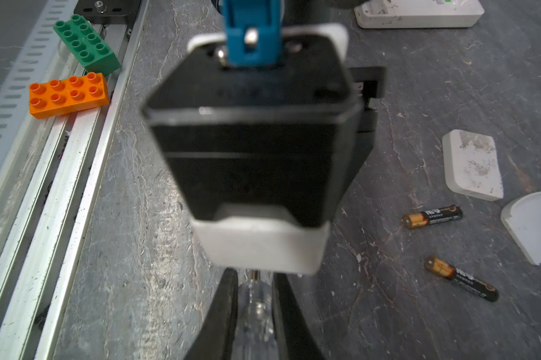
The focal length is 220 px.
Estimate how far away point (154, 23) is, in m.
0.26
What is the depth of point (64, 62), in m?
0.24
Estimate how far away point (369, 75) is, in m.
0.10
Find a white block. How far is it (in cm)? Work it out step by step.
Position in the image: (474, 178)
Opposite edges: (468, 132), (475, 197)
Size in the image = √((475 - 468)² + (197 - 132)²) = 65 px
Physical size ≈ 5.5 cm
Distance = focal length · physical size / size in the image = 220 · 5.5 / 65 = 18.6 cm
